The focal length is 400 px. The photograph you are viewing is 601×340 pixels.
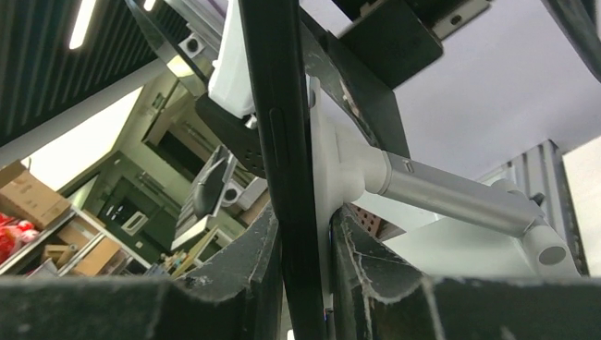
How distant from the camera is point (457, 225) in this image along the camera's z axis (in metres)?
0.168

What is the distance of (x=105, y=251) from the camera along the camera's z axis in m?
3.280

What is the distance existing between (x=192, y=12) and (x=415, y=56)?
2.087 ft

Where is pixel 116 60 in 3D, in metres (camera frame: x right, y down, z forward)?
(-1.982, -1.183, 4.316)

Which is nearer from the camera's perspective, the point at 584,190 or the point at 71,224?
the point at 584,190

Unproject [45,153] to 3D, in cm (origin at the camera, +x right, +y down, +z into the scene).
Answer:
(-258.8, -16.8, 411.6)

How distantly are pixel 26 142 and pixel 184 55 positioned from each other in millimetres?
4064

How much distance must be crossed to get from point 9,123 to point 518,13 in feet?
13.893

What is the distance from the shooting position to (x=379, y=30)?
21.3 cm

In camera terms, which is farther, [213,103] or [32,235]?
[32,235]

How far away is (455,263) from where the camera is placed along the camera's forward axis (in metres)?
0.165

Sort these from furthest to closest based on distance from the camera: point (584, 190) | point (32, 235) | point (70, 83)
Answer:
point (70, 83) → point (32, 235) → point (584, 190)

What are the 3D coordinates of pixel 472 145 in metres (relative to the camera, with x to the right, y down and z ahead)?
(0.313, -0.045, 0.715)

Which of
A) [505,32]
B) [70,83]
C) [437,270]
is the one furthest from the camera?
[70,83]

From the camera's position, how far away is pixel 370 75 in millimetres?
225

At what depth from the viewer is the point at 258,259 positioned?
89mm

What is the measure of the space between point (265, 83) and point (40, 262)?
12.405ft

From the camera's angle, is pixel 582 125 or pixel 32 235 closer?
pixel 582 125

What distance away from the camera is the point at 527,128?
0.659 m

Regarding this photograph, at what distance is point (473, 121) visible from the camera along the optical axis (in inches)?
27.07

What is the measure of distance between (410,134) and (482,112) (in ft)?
0.439

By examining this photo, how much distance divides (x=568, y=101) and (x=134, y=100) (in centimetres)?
488.5

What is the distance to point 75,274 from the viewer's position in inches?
122.15
